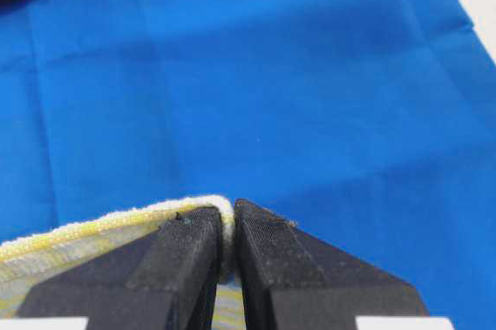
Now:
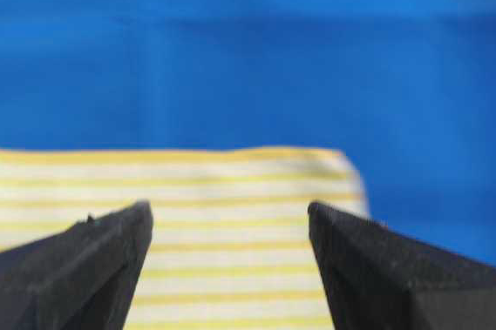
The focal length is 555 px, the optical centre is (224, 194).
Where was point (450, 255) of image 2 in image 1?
on the gripper
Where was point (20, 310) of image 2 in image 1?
on the gripper
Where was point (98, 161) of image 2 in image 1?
out of view
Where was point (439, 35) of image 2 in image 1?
[385, 187]
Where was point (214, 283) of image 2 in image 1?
out of view
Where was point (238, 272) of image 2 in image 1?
out of view
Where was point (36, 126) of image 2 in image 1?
out of view
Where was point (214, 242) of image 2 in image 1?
out of view
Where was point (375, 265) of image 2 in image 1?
on the gripper
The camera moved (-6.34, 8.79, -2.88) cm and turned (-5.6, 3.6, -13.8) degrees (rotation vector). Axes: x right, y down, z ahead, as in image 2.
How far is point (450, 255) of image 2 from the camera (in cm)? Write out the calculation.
Match in image 1: it moves with the camera, so can't triangulate
Estimated depth ~ 11.3 cm
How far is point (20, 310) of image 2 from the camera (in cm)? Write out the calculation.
Match in image 1: it moves with the camera, so can't triangulate
Estimated depth ~ 8.9 cm
